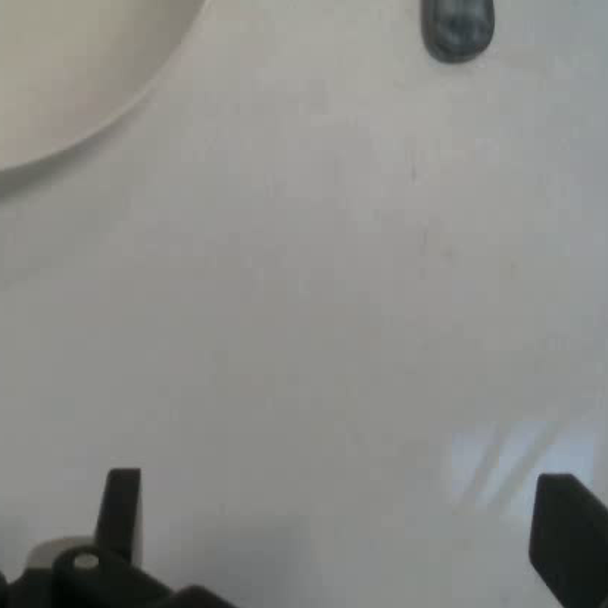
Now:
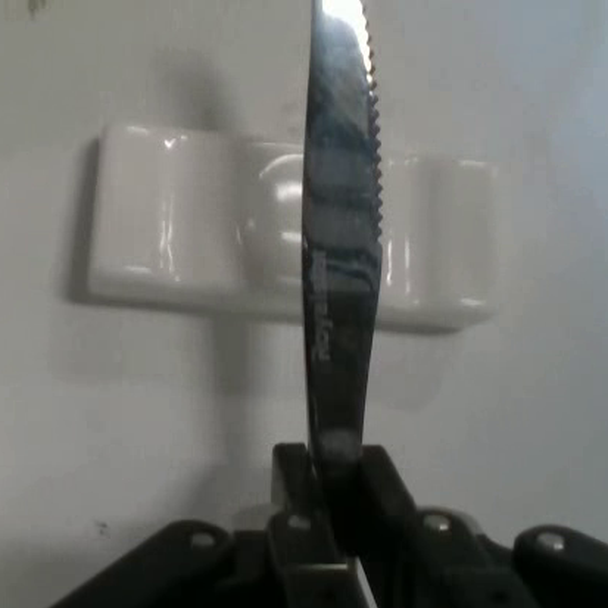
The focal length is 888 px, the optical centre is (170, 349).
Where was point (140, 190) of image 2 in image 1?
out of view
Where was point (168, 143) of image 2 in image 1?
out of view
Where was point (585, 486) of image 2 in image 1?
out of view
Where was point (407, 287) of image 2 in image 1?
out of view
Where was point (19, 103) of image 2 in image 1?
out of view
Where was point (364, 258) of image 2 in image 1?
out of view
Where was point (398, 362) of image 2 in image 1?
out of view
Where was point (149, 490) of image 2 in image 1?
out of view
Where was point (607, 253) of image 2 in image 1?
out of view
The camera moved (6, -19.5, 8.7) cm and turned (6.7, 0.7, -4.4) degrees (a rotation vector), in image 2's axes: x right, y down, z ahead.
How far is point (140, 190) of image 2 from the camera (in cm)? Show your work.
Same point in image 1: out of view, so can't triangulate
Depth by eye ≈ 22.0 cm
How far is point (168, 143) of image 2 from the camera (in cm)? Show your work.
Same point in image 1: out of view, so can't triangulate
Depth by eye ≈ 22.4 cm
